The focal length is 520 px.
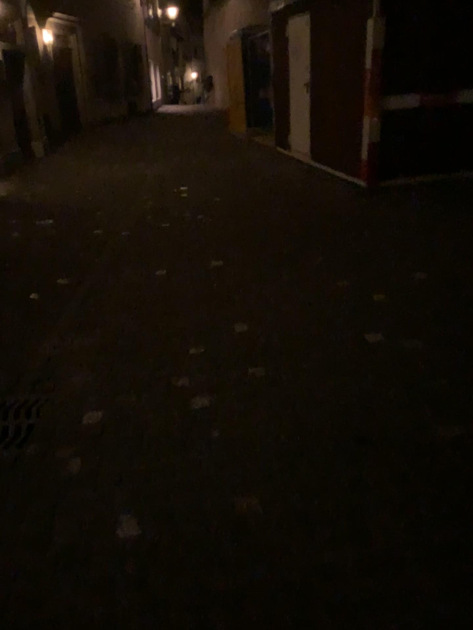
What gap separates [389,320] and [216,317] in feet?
3.68

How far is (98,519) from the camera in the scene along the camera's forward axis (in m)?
1.88

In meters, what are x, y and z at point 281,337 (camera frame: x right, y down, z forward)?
(0.28, 0.18, 3.19)

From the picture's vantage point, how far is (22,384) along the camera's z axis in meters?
2.87

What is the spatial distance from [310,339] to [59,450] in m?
1.56

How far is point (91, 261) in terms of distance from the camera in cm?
477

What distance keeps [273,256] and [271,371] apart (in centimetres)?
192

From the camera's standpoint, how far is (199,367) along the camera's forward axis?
2.93 m

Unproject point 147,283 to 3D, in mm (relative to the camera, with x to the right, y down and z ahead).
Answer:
(-700, -201, 4160)

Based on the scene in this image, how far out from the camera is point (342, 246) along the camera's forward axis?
4.75 metres

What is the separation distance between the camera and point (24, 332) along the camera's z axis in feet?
11.3

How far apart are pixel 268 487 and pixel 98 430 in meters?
0.88

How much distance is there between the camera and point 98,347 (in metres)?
3.22

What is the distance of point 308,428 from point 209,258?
8.26 ft

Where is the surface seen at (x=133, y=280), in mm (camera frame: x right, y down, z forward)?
(-833, -224, 4234)

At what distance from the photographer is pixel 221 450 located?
2221 mm

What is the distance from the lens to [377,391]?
258 centimetres
